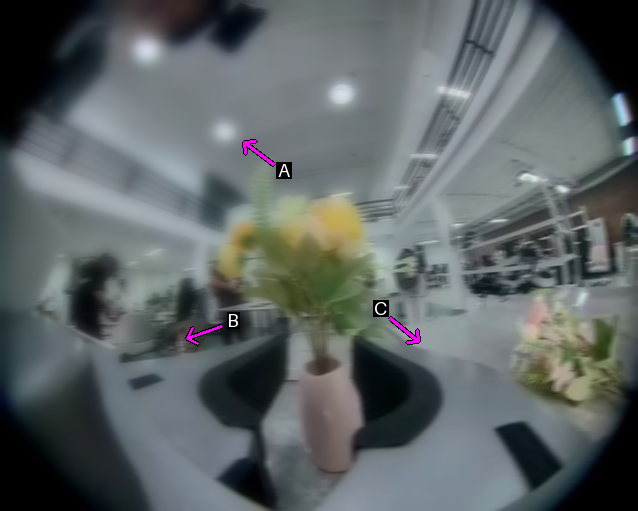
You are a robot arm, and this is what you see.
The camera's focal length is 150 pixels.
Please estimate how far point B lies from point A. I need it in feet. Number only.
15.3
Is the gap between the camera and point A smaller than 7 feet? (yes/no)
No.
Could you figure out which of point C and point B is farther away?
point B
